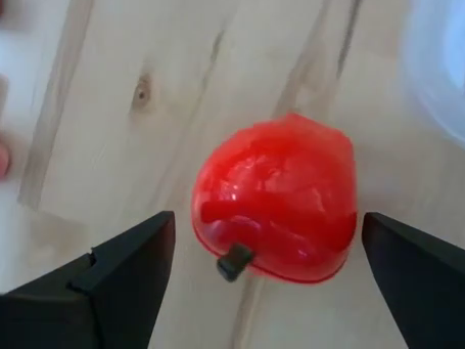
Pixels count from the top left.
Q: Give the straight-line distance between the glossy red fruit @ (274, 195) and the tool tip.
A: About 0.017 meters straight-line.
